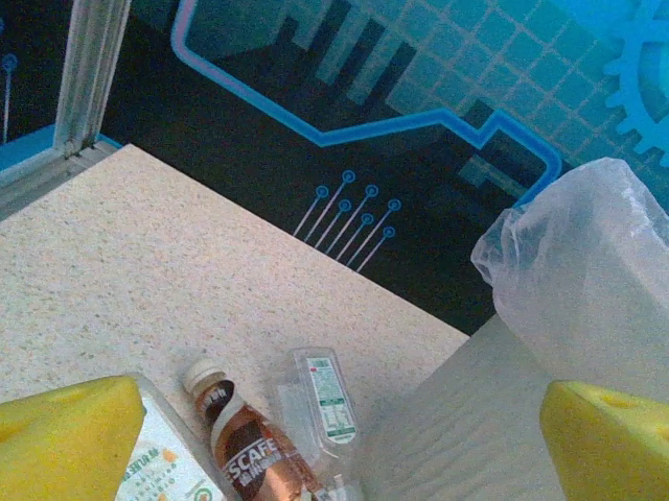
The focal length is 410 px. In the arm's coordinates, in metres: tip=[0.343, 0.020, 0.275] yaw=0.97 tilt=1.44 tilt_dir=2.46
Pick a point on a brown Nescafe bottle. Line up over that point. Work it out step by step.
Brown Nescafe bottle: pixel (258, 459)
Going straight down, the gripper lands: below the picture
Offset right in the picture ≈ 0.060 m
Offset up in the picture ≈ 0.089 m
Picture right, in the arm's axes = (cos(yaw), sin(yaw)) = (cos(0.97), sin(0.97)) = (0.565, 0.825)
Picture up, in the arm's axes = (-sin(yaw), cos(yaw)) = (-0.825, 0.565)
Move = offset right * picture right + offset up * picture up = 0.060 * (0.565, 0.825) + 0.089 * (-0.825, 0.565) = (-0.040, 0.100) m
Goal = tip + move = (0.343, 0.020) + (-0.040, 0.100) = (0.303, 0.120) m
Distance to move = sqrt((-0.040)^2 + 0.100^2) = 0.108 m
Already lined up (within 0.02 m)? 0.108 >= 0.02, so no
